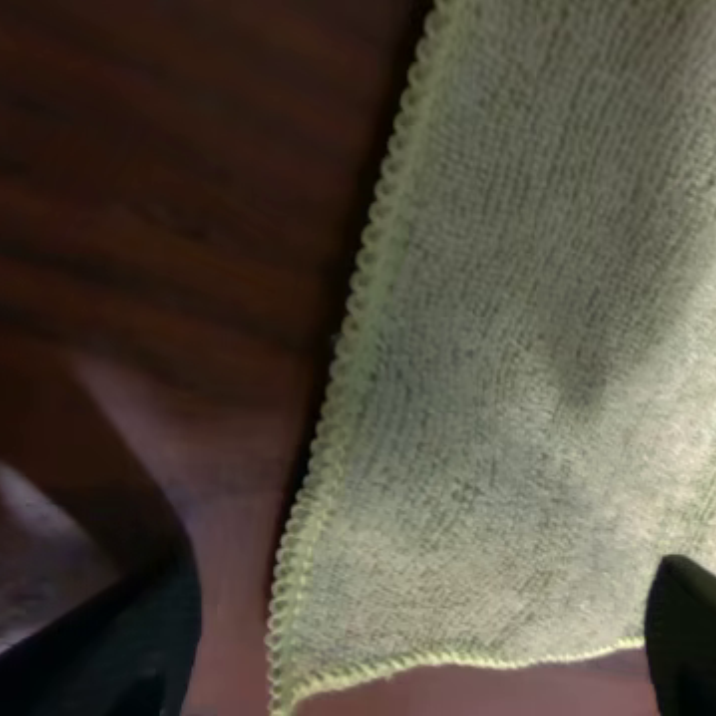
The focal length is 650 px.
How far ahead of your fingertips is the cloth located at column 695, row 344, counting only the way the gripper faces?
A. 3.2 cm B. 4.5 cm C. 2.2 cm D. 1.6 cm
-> B. 4.5 cm
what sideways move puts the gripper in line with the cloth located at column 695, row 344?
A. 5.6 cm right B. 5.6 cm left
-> A. 5.6 cm right
